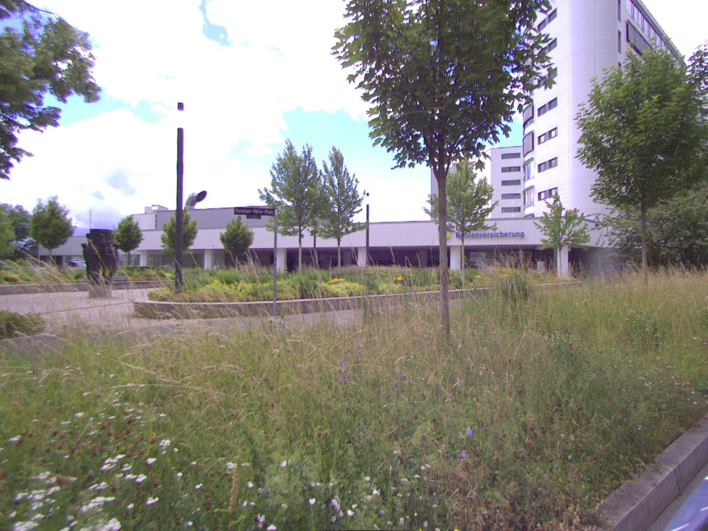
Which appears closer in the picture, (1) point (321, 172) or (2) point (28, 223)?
(1) point (321, 172)

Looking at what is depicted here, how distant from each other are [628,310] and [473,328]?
8.26 feet

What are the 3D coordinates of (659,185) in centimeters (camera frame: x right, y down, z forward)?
(747, -188, 1052)

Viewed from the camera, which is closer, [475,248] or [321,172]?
[321,172]

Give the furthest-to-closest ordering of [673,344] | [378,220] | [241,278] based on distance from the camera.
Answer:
[378,220] → [241,278] → [673,344]

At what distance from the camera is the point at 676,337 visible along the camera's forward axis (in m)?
6.13

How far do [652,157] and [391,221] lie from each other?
34673 mm

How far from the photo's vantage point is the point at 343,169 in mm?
23080

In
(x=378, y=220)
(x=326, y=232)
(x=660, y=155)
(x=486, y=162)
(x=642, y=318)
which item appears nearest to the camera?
(x=486, y=162)

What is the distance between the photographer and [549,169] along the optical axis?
1960 inches

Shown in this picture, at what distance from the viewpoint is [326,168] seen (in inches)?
908

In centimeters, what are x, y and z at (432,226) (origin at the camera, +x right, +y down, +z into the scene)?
(774, -373, 4327)

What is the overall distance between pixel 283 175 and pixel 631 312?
1582 centimetres

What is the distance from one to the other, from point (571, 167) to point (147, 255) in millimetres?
51557

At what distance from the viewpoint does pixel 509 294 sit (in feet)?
29.0

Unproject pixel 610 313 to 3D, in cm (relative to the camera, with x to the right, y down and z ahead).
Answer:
(409, 74, 690)

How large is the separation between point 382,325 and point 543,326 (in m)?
2.45

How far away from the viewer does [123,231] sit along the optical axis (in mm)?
37236

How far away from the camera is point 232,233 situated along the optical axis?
41.9 m

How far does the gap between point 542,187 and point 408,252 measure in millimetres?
17785

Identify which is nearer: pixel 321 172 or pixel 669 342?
pixel 669 342

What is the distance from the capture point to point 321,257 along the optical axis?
6343 cm

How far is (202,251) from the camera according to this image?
57.7 meters
